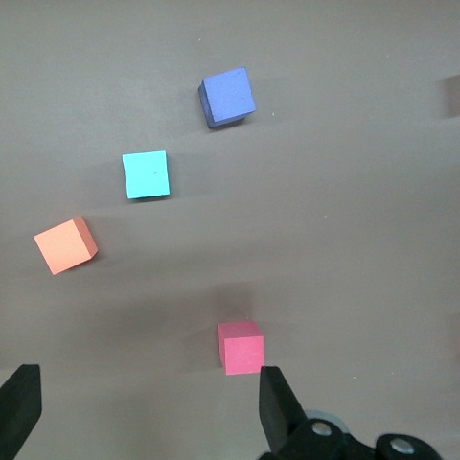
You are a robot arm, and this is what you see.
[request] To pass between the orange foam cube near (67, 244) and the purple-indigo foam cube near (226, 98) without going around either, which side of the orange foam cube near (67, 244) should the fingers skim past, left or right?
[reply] Right.
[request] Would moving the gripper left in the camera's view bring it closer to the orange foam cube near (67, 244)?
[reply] Yes.
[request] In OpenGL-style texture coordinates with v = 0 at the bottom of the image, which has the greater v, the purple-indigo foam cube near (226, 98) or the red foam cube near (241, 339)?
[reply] The purple-indigo foam cube.
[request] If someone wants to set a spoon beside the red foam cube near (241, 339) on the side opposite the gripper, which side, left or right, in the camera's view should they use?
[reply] Right.
